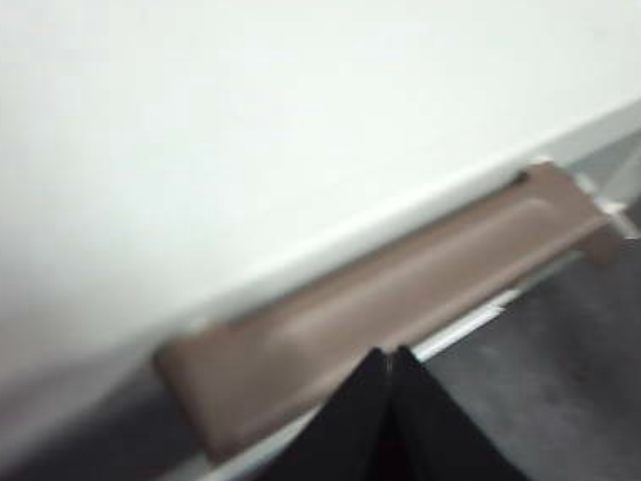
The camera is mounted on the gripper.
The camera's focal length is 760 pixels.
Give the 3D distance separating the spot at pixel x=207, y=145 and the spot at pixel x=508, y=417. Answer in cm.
27.3 cm.
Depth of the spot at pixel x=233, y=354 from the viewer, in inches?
7.0 in.
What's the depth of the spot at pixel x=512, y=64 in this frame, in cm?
23.6 cm.
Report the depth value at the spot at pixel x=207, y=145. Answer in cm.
19.1 cm.
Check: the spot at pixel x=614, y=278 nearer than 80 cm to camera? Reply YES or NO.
YES.
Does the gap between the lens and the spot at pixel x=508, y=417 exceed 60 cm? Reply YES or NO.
NO.
